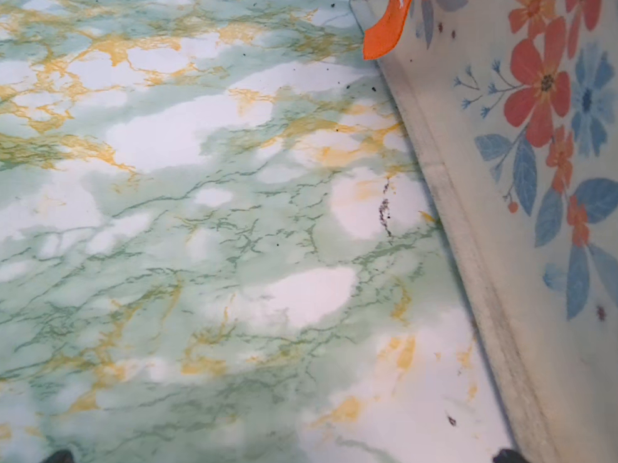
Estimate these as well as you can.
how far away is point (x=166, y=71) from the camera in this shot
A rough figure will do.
Approximately 25 centimetres.
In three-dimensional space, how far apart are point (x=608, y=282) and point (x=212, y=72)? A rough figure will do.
Approximately 22 centimetres.
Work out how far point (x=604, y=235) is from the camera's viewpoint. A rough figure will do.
Approximately 15 centimetres.
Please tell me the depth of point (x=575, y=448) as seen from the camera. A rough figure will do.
Approximately 16 centimetres.
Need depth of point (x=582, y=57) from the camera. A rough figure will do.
Approximately 15 centimetres.
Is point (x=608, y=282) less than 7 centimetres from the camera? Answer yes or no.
No.
